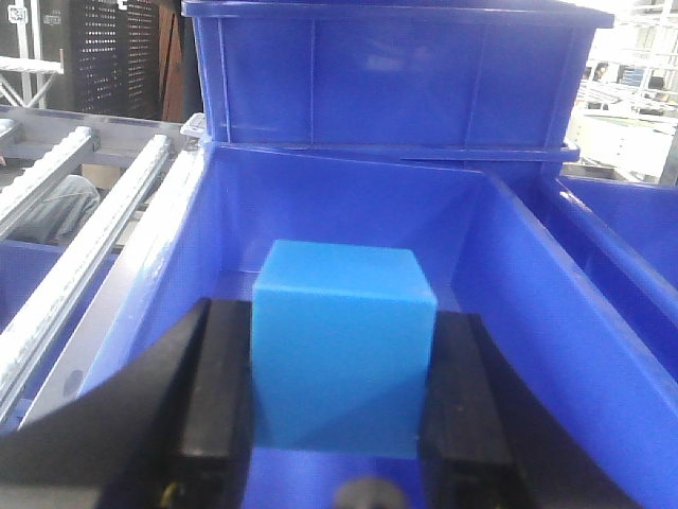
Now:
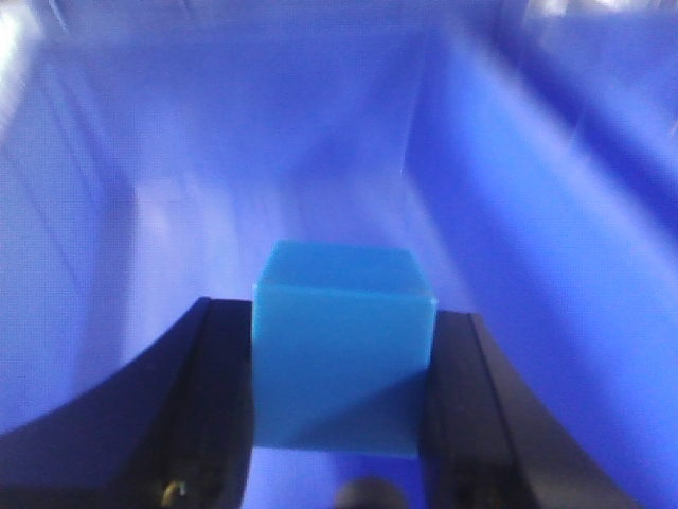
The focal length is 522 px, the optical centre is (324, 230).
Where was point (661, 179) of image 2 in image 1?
[641, 298]
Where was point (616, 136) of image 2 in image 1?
[612, 267]
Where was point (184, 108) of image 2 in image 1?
[297, 208]
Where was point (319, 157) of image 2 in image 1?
hidden
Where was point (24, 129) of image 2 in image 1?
[201, 201]
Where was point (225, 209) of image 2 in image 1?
hidden
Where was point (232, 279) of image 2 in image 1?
hidden
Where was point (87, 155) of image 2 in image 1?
[221, 230]
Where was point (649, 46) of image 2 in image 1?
[656, 222]
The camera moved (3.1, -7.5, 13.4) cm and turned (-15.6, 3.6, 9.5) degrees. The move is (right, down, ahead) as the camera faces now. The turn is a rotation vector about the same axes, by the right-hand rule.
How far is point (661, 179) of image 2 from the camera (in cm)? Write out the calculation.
Same point in image 1: (641, 298)
Lens distortion: small
Without the rotation = (641, 298) rotated by (15.6, -3.6, -9.5) degrees = (597, 106)
Shift in y = 106 - 179 = -73 px
Pixels from centre = 106 - 230 = -124 px
Depth = (focal length × move down - pixels from centre × move ahead) / shift = (522 × (-7.5) - (-124) × 13.4) / (-73) = (-3915 - (-1661.6)) / (-73) = -2253.4 / (-73) = 30.9 cm
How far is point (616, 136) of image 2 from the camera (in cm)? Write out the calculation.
Same point in image 1: (612, 267)
Lens distortion: small
Without the rotation = (612, 267) rotated by (15.6, -3.6, -9.5) degrees = (569, 79)
Shift in y = 79 - 136 = -57 px
Pixels from centre = 79 - 230 = -151 px
Depth = (focal length × move down - pixels from centre × move ahead) / shift = (522 × (-7.5) - (-151) × 13.4) / (-57) = (-3915 - (-2023.4)) / (-57) = -1891.6 / (-57) = 33.2 cm
